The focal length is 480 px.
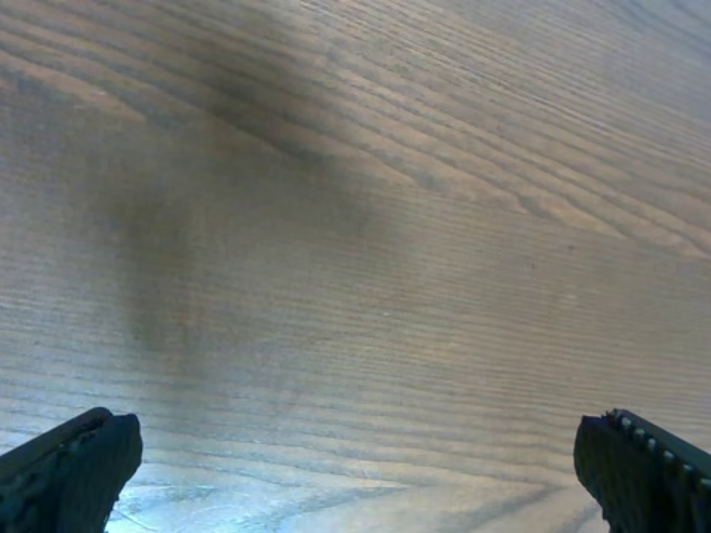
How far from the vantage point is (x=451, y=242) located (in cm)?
31.1

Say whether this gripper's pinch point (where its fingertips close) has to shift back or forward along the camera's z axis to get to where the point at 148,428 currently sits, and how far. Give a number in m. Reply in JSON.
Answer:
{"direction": "forward", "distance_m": 0.140}

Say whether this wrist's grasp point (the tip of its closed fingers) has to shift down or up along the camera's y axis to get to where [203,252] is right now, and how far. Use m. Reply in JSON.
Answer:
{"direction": "up", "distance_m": 0.041}

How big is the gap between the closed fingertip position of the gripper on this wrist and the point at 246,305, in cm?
17.5

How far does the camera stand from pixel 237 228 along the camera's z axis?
0.264m

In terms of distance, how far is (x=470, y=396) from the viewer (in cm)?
30.0

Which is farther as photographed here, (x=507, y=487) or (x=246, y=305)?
(x=507, y=487)

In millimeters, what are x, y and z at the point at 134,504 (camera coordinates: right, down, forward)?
(-105, 113, 228)

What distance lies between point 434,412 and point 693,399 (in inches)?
9.16

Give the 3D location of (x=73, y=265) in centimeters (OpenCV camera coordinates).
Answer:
(-13.6, 0.0, 23.3)

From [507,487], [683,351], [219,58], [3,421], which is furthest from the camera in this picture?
[683,351]

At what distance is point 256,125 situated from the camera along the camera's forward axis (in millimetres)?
276

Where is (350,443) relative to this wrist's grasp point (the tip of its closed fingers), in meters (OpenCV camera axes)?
(-0.003, 0.065, 0.174)

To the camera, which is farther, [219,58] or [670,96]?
[670,96]

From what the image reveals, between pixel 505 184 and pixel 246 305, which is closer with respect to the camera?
pixel 246 305

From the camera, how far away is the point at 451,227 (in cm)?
31.2

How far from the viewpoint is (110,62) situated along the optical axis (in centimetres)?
25.3

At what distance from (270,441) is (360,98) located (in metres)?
0.210

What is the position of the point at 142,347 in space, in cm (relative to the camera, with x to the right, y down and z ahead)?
(-10.5, 4.0, 23.9)

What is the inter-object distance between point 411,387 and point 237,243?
13.1 cm

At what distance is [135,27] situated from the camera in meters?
0.260

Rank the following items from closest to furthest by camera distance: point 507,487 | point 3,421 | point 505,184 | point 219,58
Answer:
point 3,421
point 219,58
point 507,487
point 505,184

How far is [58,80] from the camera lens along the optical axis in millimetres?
242

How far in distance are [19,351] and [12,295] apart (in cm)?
2.6

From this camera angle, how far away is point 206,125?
26.6 centimetres

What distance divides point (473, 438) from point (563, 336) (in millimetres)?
99

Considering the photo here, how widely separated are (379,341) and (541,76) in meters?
0.239
